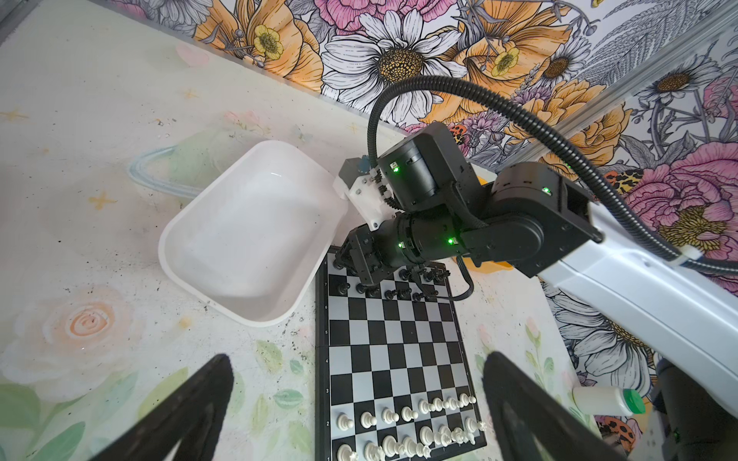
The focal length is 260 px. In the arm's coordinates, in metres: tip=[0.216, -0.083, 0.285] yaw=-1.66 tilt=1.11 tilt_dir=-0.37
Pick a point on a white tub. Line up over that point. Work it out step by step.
White tub: at (247, 240)
Spot straight below the gripper: (241, 392)
Offset right in the image ≈ -0.032 m, ignoring height (the point only appears right of the landing spot because of the viewpoint)
Offset up in the image ≈ 0.176 m
Image right, in the arm's axes = (cos(yaw), sin(yaw)) = (cos(-1.66), sin(-1.66)) = (-0.089, -0.996)
Image up, in the arm's axes = (-sin(yaw), cos(yaw)) = (0.996, -0.089)
Move = offset right × image right + offset up × image up = -0.032 × (-0.089, -0.996) + 0.176 × (0.996, -0.089) = (0.178, 0.016) m
Goal = tip + move = (0.216, -0.083) + (0.178, 0.016) = (0.394, -0.067) m
Distance to move = √(0.178² + 0.016²) = 0.179 m
Lined up before moving (within 0.02 m)? 0.179 ≥ 0.02, so no
